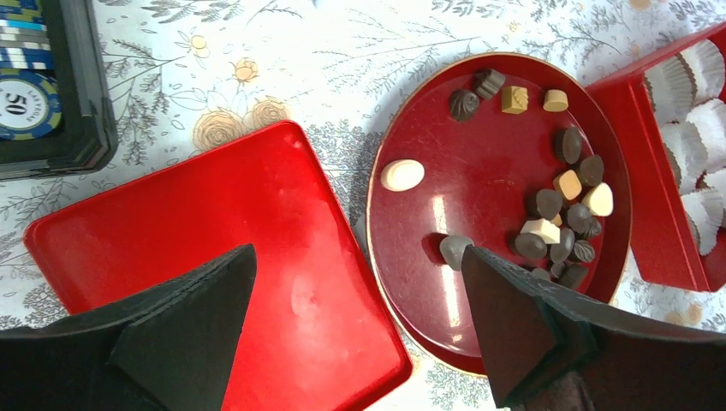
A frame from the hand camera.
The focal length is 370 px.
- Would shifting the gripper slightly rightward, as seen by the camera, bring it nearer to the blue-edged poker chip at (31, 115)?
= no
- Which side edge, right or left, would the red box at (671, 263) leave the frame through if it took the shortest horizontal path out?
= right
